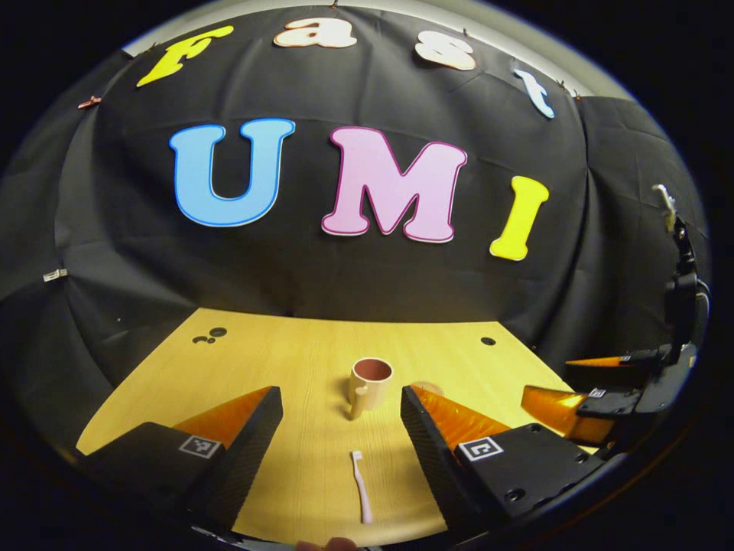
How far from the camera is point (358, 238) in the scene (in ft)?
2.003

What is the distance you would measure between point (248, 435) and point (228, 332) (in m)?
0.621

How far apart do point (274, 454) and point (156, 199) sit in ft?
2.420

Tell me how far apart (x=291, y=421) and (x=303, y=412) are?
1.26 inches

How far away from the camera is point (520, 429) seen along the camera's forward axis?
0.229ft

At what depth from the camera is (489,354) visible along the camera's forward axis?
2.092ft

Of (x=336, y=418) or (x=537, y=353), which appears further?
(x=537, y=353)

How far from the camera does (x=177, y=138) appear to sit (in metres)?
0.391

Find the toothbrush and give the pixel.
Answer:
(364, 501)

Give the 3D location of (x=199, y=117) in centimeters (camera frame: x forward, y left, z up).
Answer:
(38.4, 40.9, 46.7)

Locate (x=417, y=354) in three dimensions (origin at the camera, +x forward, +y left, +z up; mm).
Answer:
(622, -141, -242)

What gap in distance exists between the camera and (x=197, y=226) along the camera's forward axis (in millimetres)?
520

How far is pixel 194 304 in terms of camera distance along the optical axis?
2.072ft

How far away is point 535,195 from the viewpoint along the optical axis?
61.0 cm

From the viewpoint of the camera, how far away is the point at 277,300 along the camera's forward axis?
66.6cm

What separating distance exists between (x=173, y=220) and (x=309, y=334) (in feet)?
1.755

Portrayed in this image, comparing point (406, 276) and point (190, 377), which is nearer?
point (190, 377)

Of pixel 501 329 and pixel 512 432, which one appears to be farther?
pixel 501 329
